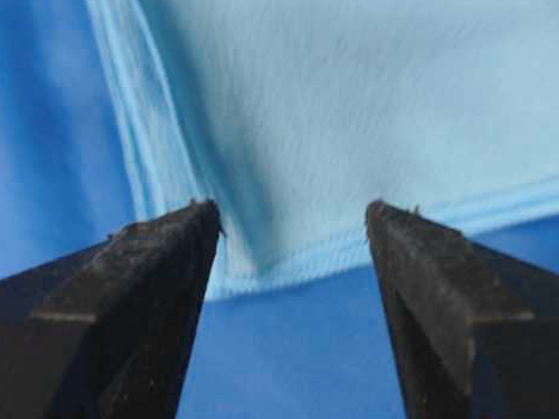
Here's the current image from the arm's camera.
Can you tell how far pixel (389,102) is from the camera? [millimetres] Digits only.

238

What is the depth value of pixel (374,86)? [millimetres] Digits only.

238

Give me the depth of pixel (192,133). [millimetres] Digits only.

241

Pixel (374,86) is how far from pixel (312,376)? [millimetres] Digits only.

95

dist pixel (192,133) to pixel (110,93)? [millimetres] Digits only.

37

